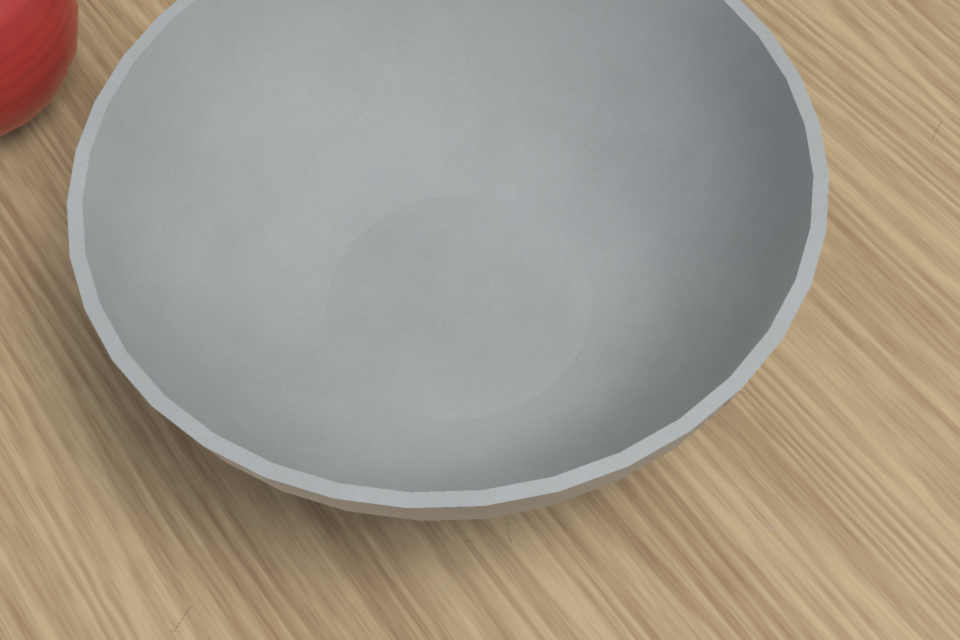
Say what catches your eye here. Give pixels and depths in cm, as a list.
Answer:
- bowl [446, 237]: 34.9 cm

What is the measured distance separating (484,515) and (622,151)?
11.4 centimetres

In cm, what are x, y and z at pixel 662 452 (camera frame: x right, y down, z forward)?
(3.3, 2.4, 26.9)

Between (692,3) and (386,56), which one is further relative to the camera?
(386,56)

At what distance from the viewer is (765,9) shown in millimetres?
389

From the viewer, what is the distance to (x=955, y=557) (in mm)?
306

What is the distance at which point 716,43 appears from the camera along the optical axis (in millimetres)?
324

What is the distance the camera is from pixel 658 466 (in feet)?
1.050

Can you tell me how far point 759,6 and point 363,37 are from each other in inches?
4.24

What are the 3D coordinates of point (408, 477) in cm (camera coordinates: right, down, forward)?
(-1.4, 3.2, 30.6)

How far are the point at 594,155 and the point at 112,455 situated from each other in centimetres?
12.8

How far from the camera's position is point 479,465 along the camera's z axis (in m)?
0.312

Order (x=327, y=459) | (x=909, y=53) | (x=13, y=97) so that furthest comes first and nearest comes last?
(x=909, y=53), (x=13, y=97), (x=327, y=459)

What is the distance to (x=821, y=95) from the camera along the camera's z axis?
1.222ft

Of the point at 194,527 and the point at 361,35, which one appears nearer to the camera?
the point at 194,527

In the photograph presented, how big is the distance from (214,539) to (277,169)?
0.087 meters

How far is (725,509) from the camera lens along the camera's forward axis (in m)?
0.314

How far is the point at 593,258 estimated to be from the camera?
1.128 feet
